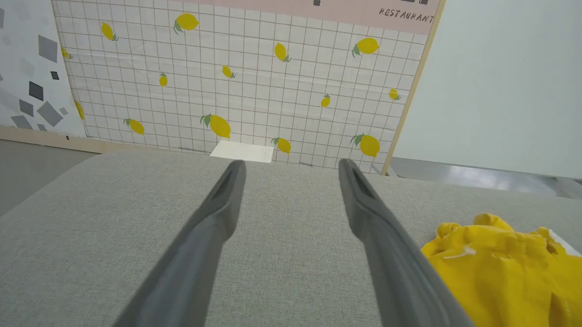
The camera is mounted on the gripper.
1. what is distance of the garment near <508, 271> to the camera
about 194 millimeters
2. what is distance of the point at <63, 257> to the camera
about 222 millimeters
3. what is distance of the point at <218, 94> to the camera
about 833 millimeters
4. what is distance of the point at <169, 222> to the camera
about 275 millimeters
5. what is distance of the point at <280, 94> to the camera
about 831 millimeters
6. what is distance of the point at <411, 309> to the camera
about 56 millimeters
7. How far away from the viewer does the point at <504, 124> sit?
about 1066 millimeters
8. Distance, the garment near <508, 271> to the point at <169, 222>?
about 328 millimeters
